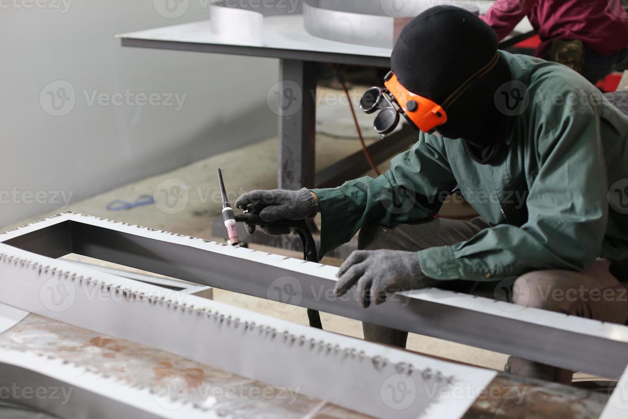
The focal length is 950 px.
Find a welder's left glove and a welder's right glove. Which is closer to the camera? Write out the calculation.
Welder's left glove: at (380, 274), depth: about 166.8 cm
Welder's right glove: at (279, 206), depth: about 197.6 cm
Depths: 166.8 < 197.6
Answer: welder's left glove
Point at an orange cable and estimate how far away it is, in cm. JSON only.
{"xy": [355, 119], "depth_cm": 353.5}
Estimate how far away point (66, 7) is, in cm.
326.6
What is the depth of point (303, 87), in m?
2.835
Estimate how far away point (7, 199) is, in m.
3.196
